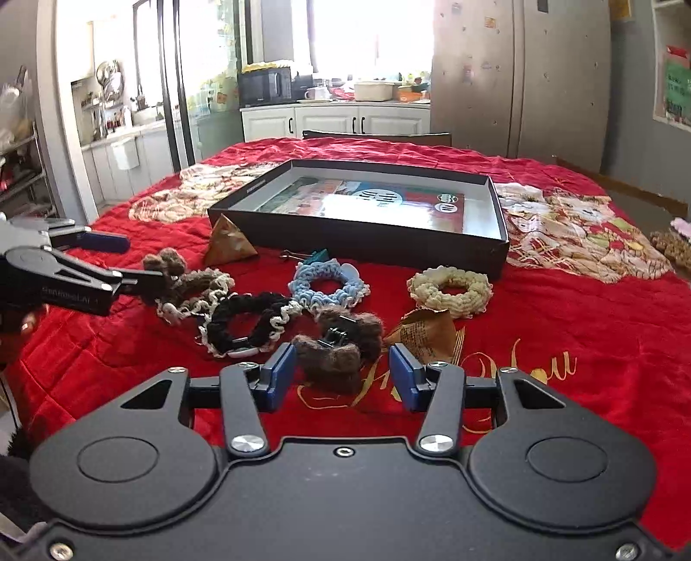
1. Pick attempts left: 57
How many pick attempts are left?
There are 57 pick attempts left.
2. Camera distance of the surface at (198, 384) in centimetres?
About 8.3 centimetres.
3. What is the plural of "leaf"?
The plural of "leaf" is "leaves".
4. Say the depth of the surface at (528, 234). (in centimetres)
About 34.5 centimetres.
5. Depth reading at the box near (367, 240) in centimetres?
About 30.1 centimetres.
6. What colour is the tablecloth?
Mostly red
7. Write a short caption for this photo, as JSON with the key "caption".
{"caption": "Robot grippers at a table with scrunchies and a shallow box"}
8. Is it more than 57 centimetres from the camera to the surface at (272, 240)? Yes or no?
No.
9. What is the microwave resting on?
The kitchen counter
